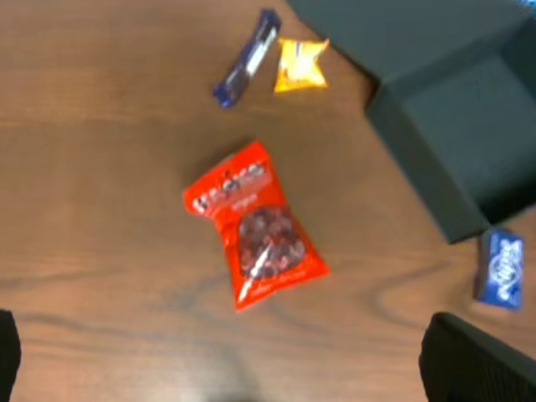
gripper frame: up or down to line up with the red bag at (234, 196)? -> Down.
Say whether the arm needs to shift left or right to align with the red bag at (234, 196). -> Right.
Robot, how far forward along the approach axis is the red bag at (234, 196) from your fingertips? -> 0.353 metres.
